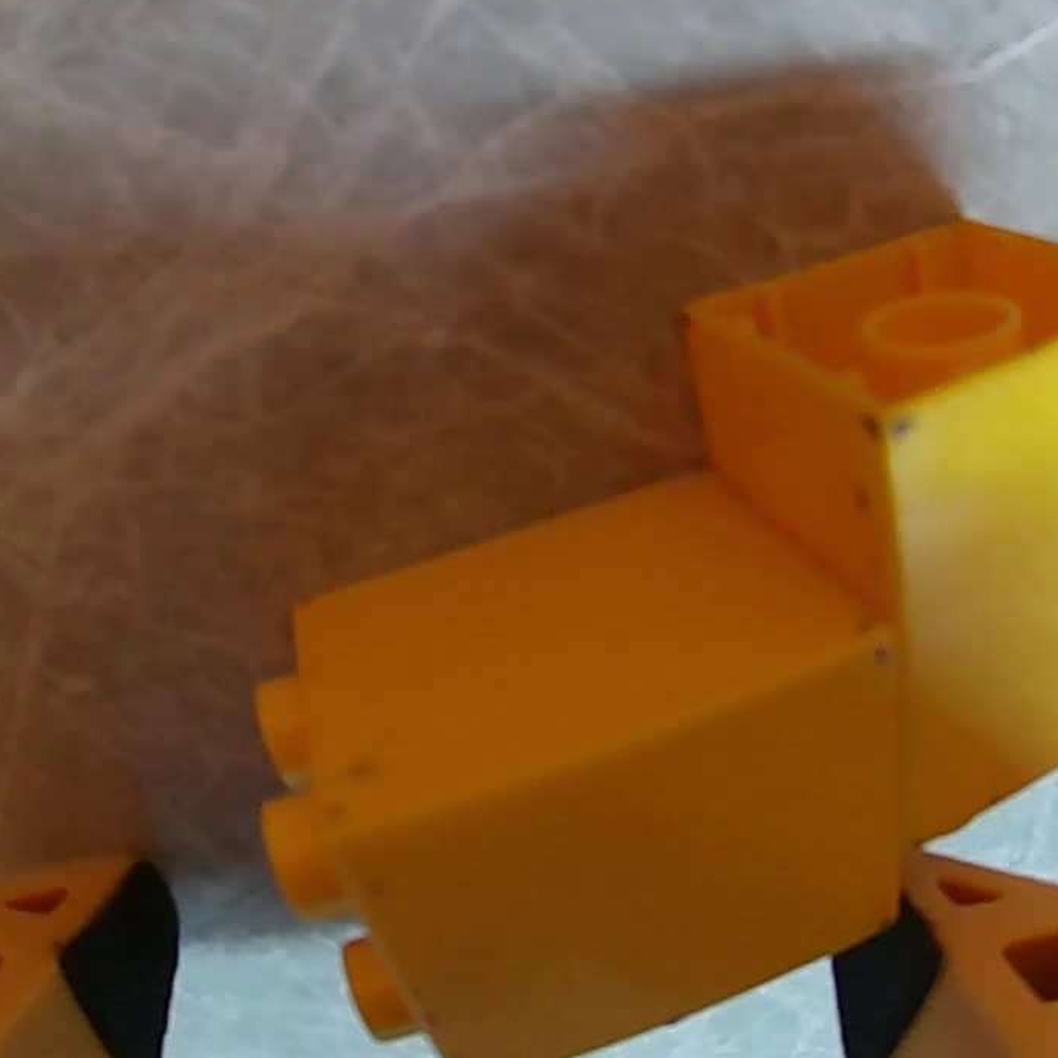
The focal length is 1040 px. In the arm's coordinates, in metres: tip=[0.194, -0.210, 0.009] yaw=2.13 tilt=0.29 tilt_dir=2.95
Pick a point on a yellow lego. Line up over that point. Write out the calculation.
Yellow lego: pixel (614, 764)
Where the gripper would land: (422, 857)
Error right in the image ≈ 0.007 m
Error up in the image ≈ 0.031 m
Image right, in the arm's axes = (cos(yaw), sin(yaw)) = (cos(2.13), sin(2.13)) = (-0.531, 0.848)
Image up, in the arm's axes = (-sin(yaw), cos(yaw)) = (-0.848, -0.531)
Move = error right * image right + error up * image up = 0.007 * (-0.531, 0.848) + 0.031 * (-0.848, -0.531) = (-0.030, -0.011) m
Target = tip + move = (0.194, -0.210) + (-0.030, -0.011) = (0.164, -0.221) m
Length of the move = sqrt((-0.030)^2 + (-0.011)^2) = 0.032 m
Lined up already (within 0.02 m)? 0.032 >= 0.02, so no
